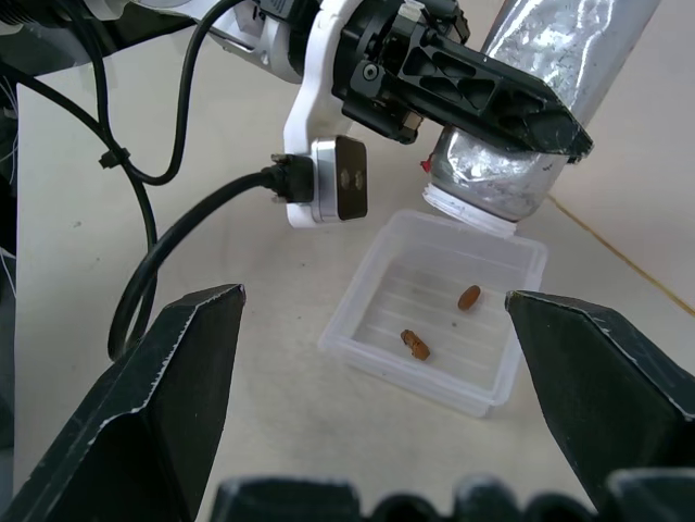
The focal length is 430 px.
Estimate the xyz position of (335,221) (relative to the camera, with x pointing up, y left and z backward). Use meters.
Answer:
(0.016, 0.003, -0.179)

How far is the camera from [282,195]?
17.1 cm

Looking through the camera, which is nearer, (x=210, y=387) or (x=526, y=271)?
(x=210, y=387)

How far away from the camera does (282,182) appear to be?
6.54 inches

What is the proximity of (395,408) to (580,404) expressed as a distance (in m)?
0.175

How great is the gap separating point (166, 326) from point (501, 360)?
0.721ft

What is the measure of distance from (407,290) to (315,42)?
16.9 centimetres

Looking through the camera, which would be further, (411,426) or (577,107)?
(411,426)

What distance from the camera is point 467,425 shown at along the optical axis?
0.747 ft

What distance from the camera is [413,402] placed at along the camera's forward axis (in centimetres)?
24.1

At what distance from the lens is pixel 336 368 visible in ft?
0.849

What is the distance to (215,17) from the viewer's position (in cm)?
18.9

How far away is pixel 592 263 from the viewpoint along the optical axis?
283 mm

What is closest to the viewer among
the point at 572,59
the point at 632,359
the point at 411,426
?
the point at 632,359

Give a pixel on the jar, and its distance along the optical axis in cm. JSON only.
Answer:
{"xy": [493, 174], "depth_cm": 15.8}

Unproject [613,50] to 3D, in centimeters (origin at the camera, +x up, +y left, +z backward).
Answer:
(7.0, -9.0, -14.2)

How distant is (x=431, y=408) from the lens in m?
0.237

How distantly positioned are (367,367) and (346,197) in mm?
119

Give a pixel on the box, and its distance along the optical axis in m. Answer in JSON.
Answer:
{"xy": [434, 317], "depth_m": 0.270}
